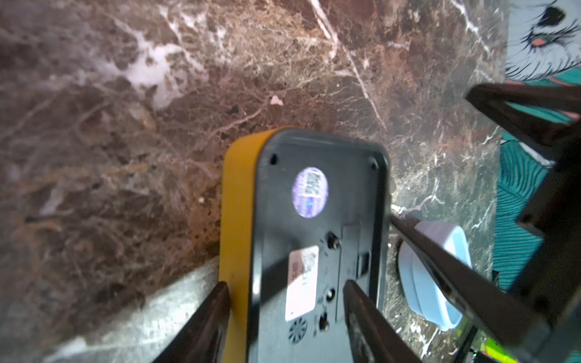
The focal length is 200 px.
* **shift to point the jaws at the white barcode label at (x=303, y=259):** right by 0.01 m, up by 0.01 m
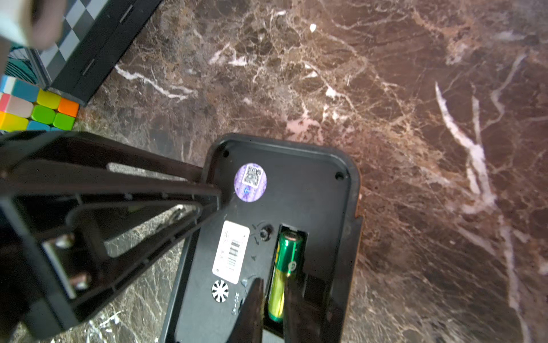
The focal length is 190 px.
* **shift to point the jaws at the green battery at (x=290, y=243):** right by 0.01 m, up by 0.01 m
